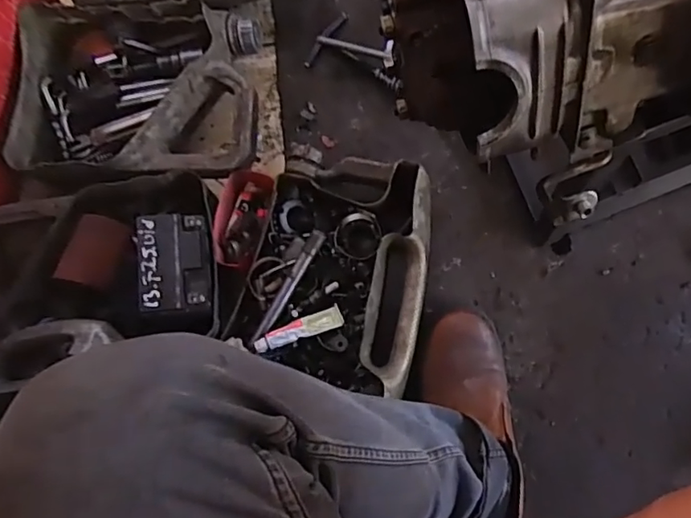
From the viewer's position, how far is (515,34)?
26.4cm

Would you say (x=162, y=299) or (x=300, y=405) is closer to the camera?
(x=300, y=405)

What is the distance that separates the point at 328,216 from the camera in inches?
26.92

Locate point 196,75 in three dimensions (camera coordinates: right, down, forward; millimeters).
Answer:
(-179, -223, 723)

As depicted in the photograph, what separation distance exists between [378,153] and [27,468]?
58.1 centimetres

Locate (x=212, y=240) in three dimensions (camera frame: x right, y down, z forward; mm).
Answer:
(-154, -19, 674)

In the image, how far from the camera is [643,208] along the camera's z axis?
668 mm

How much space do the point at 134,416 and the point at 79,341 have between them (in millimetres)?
362

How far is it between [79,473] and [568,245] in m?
0.599

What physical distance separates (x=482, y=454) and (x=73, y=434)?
36.6 cm

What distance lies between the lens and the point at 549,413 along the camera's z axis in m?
0.634

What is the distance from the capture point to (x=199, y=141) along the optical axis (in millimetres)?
788

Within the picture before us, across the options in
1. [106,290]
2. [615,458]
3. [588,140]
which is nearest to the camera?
[588,140]

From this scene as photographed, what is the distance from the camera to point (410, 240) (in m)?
0.627

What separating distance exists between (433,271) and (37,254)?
492 millimetres

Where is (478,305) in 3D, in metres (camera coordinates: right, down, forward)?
(0.174, 0.061, 0.677)

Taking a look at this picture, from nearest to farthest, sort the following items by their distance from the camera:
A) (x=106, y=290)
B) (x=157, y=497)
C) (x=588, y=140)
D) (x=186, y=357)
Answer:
(x=157, y=497), (x=186, y=357), (x=588, y=140), (x=106, y=290)

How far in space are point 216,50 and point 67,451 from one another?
1.971 feet

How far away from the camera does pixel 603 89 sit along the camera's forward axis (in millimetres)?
299

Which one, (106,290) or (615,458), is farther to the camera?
(106,290)

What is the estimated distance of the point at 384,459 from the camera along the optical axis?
0.359m

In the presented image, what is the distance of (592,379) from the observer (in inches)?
24.87
